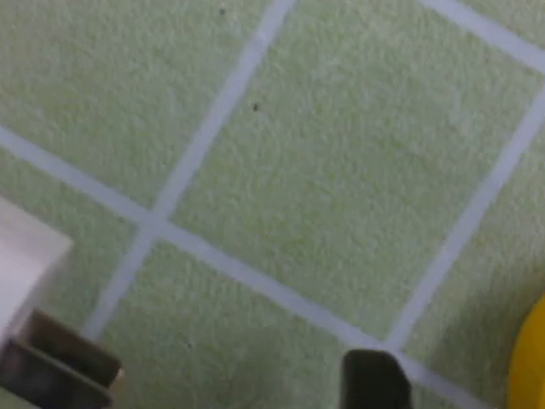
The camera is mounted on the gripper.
> How far is the point at (191,38) from the point at (341,171) in metres? Use a full sentence.
The point at (191,38) and the point at (341,171) sit about 0.028 meters from each other.
> Along the viewing direction, how far away is the point at (77,61) in metres? Use a full sentence.
The camera is separated from the point at (77,61) by 0.119 meters.
> What's the distance to the point at (240,5) from the camera position in metres? Use a full sentence.
The estimated depth of the point at (240,5) from the camera is 0.118 meters.
> Depth reading at the point at (86,294) in metres? Use a full sentence.
The camera's distance to the point at (86,294) comes out to 0.123 meters.
> Estimate the real-world distance between the point at (86,294) and the point at (240,5). Measure in metres. Use a full sentence.
The direct distance between the point at (86,294) and the point at (240,5) works out to 0.045 meters.
> Please determine how far apart the point at (382,217) and the point at (77,61) are. Measure in metres. Use a full sentence.
The estimated distance from the point at (77,61) to the point at (382,217) is 0.047 meters.
